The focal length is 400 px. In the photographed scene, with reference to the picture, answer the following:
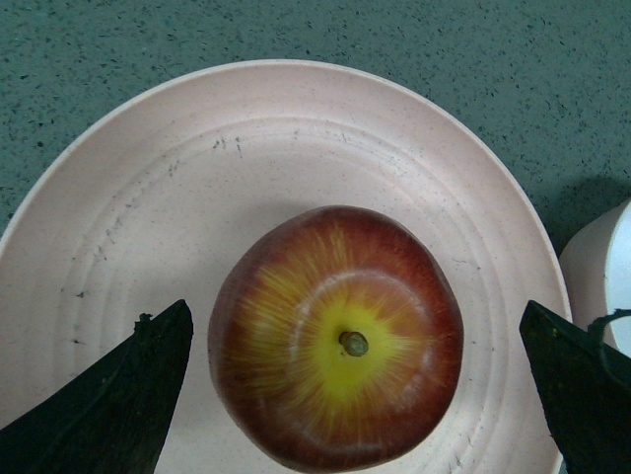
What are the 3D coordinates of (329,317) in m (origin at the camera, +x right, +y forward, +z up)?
(0.004, 0.101, -0.019)

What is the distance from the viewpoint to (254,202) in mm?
174

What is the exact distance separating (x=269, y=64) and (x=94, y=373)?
138 mm

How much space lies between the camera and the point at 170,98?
0.157 meters

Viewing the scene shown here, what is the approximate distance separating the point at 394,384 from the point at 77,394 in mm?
72

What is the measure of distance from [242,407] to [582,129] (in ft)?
0.798

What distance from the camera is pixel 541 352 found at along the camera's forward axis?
93 millimetres

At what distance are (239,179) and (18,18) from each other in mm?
134

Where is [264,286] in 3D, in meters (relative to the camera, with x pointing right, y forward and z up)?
(-0.013, 0.102, -0.011)

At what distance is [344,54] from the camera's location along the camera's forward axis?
21.2 cm

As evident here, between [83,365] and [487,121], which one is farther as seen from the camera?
[487,121]

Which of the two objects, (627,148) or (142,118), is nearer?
(142,118)

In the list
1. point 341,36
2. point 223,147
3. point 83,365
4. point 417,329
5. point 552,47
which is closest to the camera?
point 417,329

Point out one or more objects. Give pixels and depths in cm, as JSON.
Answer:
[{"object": "plate", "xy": [296, 147], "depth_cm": 17.9}, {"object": "apple", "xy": [336, 390], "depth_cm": 10.0}]

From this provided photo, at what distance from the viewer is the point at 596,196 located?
0.219 metres

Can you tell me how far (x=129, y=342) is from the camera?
81 mm

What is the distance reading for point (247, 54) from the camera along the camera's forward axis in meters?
0.200

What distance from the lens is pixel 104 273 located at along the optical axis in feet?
0.513
